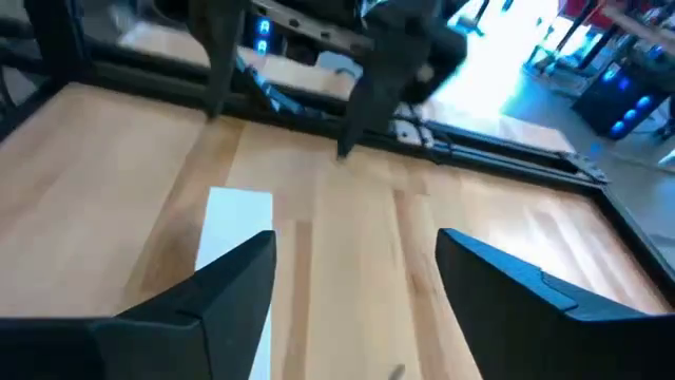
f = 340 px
Which would the camera see as farther away: the spot at pixel (418, 293) or the spot at pixel (450, 195)? Answer in a sentence. -> Of the spot at pixel (418, 293) and the spot at pixel (450, 195), the camera is farther from the spot at pixel (450, 195).
Estimate how far from the lens the spot at pixel (612, 21) is. In cm, please. Answer in a sentence. -> Looking through the camera, the spot at pixel (612, 21) is about 269.3 cm away.
Length of the straight line joining the spot at pixel (52, 232) and the spot at pixel (622, 62)? In cm, please. Answer in a sentence. -> The spot at pixel (52, 232) and the spot at pixel (622, 62) are 329.5 cm apart.
How far away does the spot at pixel (52, 232) sit from the point where this was shot? In cm, please. Answer in a sentence. -> The scene depth at the spot at pixel (52, 232) is 26.9 cm.
quick q: the spot at pixel (515, 83) under 600 cm from the cam? -> Yes
At what distance from the camera does the spot at pixel (622, 62) appear? In cm, please. Answer in a sentence. -> The spot at pixel (622, 62) sits 244.0 cm from the camera.
